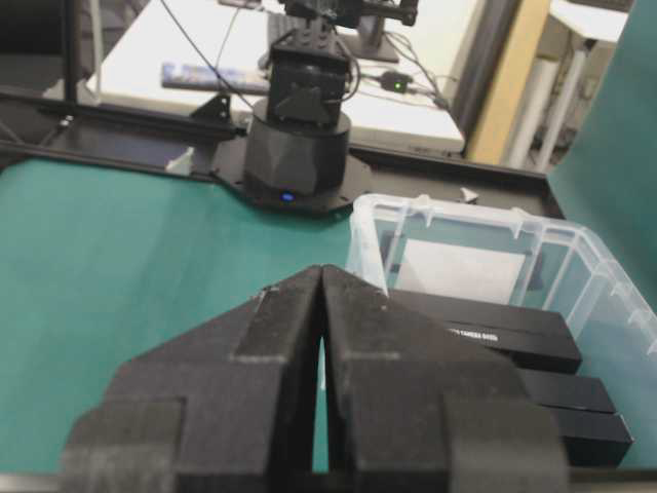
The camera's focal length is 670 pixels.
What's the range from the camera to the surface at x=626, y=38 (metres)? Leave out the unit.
0.825
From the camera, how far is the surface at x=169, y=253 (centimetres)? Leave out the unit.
67.9
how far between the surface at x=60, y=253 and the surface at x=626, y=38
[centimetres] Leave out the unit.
70.7
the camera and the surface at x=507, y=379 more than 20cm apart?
nope
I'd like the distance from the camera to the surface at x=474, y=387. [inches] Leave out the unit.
3.2
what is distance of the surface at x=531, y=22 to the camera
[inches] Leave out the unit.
82.5
